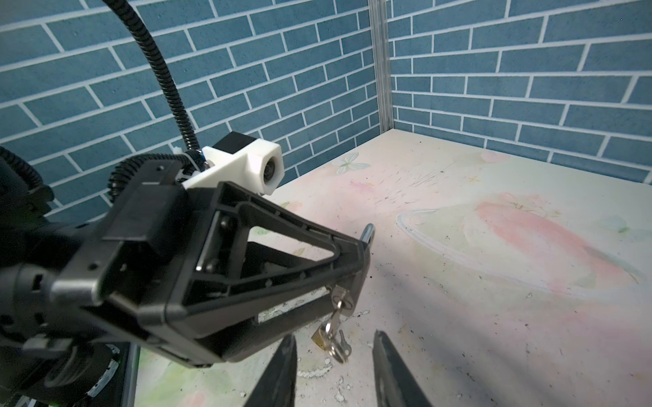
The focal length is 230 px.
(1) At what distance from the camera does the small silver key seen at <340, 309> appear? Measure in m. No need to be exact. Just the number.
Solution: 0.13
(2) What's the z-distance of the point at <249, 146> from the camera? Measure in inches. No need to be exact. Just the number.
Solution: 7
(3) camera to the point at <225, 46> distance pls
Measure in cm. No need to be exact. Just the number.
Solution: 48
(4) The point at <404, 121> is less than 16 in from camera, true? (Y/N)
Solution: N.
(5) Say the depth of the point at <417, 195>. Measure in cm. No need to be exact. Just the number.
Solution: 44
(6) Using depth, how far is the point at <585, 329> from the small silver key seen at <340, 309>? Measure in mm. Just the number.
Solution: 265
